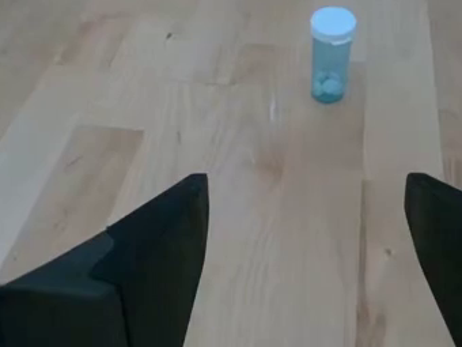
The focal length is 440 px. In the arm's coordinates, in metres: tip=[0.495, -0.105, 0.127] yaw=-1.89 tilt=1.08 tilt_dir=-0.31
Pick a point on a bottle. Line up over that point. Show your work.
Bottle: at (334, 21)
Where the gripper would land: (296, 341)
Gap right in the image ≈ 0.026 m
Gap up in the image ≈ 0.152 m
Image right, in the arm's axes = (cos(yaw), sin(yaw)) = (cos(-1.89), sin(-1.89)) = (-0.314, -0.949)
Image up, in the arm's axes = (-sin(yaw), cos(yaw)) = (0.949, -0.314)
Move = gap right × image right + gap up × image up = 0.026 × (-0.314, -0.949) + 0.152 × (0.949, -0.314) = (0.136, -0.072) m
Goal = tip + move = (0.495, -0.105) + (0.136, -0.072) = (0.631, -0.177) m
Length of the move = √(0.136² + (-0.072)²) = 0.154 m
Lined up before moving (within 0.02 m)? 0.154 ≥ 0.02, so no
